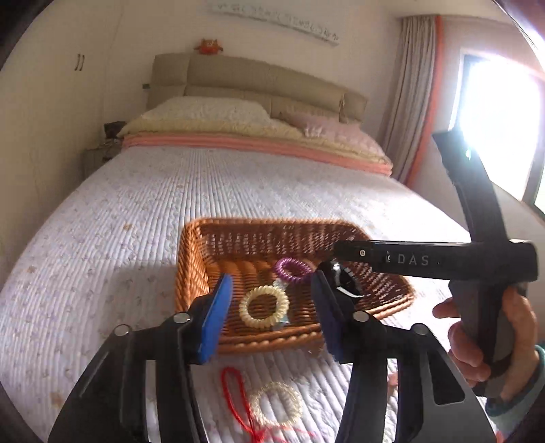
1. Checking: how far is the surface at (x=376, y=210) from my camera right now in inches?
about 26.0 inches
2. does the surface at (x=202, y=172) sit further than 11 inches away from the lens
yes
3. How far away from the viewer does the surface at (x=368, y=115) sit in inches?
about 71.8 inches
4. Where along the depth axis is the surface at (x=405, y=163), counting from the camera in inches?
about 66.8 inches
